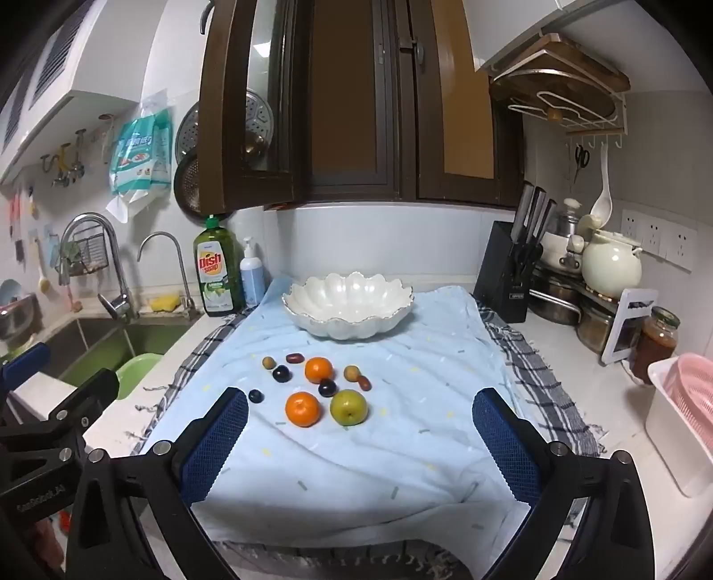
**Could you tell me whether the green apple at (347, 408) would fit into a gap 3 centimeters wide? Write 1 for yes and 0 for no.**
0

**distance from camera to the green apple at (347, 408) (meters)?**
Roughly 0.322 meters.

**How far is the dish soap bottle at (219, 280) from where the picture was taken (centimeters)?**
Roughly 60.9 centimeters.

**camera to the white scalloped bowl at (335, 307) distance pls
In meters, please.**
Roughly 0.671 meters.

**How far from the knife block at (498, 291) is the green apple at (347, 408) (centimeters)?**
Roughly 46.2 centimeters.

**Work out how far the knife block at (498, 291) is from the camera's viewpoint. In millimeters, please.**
Roughly 588 millimeters.

